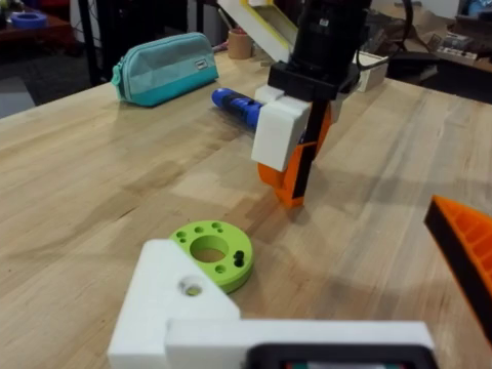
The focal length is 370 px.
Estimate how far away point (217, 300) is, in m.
0.086
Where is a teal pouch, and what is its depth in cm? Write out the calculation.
Position in the image: (164, 66)
Edge pixels: (152, 41), (174, 97)
Size in the image = sqrt((174 - 152)^2 + (97 - 41)^2) = 60 px
Real size ≈ 9.9 cm
Depth = focal length * real size / size in the image = 370 * 9.9 / 60 = 61.0 cm
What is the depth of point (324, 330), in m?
0.075
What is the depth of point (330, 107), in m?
0.380
